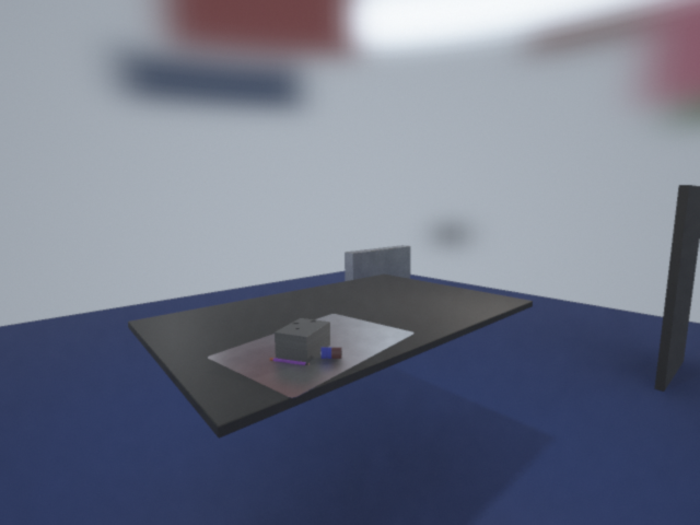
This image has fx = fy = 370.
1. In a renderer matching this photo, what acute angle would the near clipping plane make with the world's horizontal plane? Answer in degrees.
81°.
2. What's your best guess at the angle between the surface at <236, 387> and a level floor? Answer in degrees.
0°.
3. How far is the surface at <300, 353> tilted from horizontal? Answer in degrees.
90°.
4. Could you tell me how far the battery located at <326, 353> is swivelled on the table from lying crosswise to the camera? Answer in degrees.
0°.
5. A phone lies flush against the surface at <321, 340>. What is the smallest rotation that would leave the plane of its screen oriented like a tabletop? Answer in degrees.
90°.
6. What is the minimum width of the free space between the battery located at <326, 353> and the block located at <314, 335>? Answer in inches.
0.6 inches.
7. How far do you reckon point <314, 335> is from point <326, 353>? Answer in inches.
2.6 inches.
